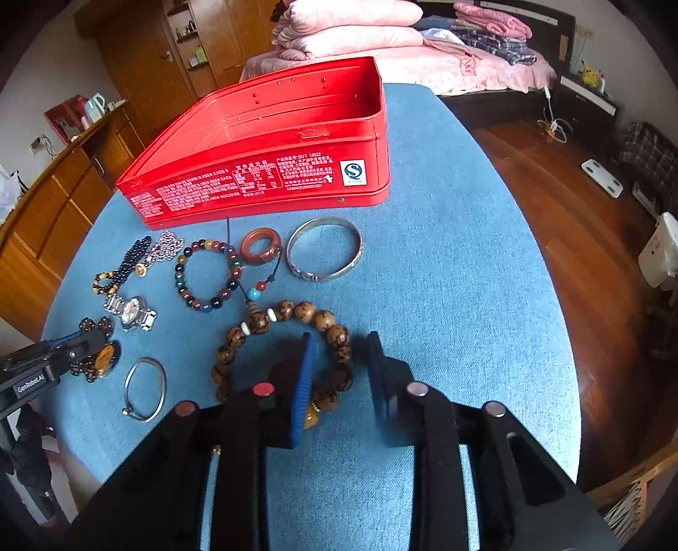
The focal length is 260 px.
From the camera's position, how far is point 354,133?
0.132 m

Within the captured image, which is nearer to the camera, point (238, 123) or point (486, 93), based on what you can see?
point (238, 123)

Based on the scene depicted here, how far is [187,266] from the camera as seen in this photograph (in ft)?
0.588

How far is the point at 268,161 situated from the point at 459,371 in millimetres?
165

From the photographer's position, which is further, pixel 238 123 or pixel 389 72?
pixel 389 72

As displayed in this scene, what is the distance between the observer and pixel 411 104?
11.09 inches

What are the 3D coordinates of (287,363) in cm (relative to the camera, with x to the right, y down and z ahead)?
(-2.0, 3.2, 9.2)

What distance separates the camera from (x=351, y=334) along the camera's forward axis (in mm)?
131

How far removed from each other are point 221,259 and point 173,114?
398.5cm

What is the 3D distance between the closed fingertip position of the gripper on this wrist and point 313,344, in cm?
1.7

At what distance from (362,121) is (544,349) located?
0.530ft

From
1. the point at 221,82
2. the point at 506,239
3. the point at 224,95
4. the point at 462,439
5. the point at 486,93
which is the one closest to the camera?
the point at 462,439

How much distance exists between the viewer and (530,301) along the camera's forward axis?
0.122m

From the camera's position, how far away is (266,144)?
14.1 cm

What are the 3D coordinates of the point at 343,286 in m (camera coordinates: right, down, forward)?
(0.002, 0.005, 0.147)

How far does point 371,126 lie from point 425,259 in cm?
8.3

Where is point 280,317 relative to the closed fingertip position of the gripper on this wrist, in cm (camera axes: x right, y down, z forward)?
(-3.3, -1.5, 0.6)

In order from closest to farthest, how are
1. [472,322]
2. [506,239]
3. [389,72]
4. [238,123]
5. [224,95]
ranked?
[472,322] < [506,239] < [224,95] < [238,123] < [389,72]

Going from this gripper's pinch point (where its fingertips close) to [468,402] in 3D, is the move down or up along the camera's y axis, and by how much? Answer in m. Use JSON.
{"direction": "down", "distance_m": 0.022}

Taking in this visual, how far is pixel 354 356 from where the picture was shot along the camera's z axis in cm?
12.2

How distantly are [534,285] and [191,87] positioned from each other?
157.41 inches

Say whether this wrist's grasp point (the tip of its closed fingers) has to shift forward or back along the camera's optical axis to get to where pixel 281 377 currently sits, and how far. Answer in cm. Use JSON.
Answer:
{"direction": "back", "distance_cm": 4.4}

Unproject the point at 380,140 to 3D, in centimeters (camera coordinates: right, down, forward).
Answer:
(2.4, -8.2, 13.9)

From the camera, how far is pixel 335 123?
0.416 ft

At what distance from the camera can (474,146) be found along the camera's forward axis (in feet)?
0.697

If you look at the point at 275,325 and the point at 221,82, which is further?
the point at 221,82

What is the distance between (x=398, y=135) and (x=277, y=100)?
19.6cm
